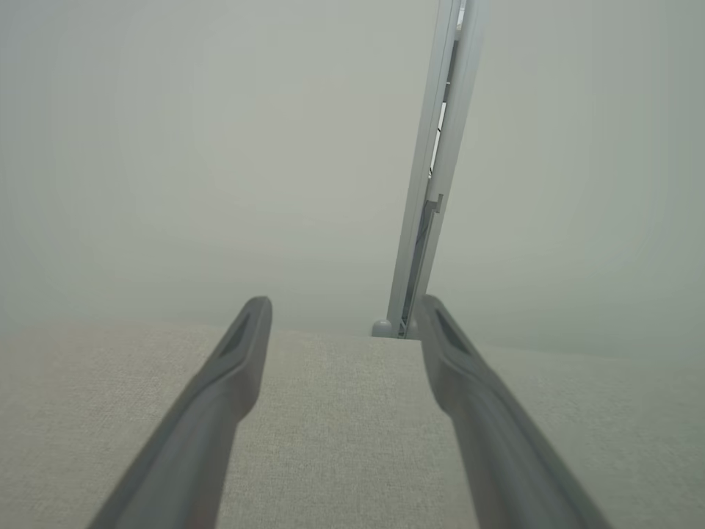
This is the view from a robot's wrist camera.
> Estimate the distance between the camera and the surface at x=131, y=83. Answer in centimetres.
Close to 58.3 cm.
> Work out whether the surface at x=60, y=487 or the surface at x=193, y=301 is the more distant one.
Looks like the surface at x=193, y=301.
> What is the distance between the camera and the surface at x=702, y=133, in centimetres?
The surface at x=702, y=133 sits about 60.3 cm away.
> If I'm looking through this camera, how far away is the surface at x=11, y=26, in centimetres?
It's 55.1 cm away.
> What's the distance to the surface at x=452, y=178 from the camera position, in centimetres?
Looks like 64.6 cm.
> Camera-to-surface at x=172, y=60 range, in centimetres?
Approximately 57.1 cm.
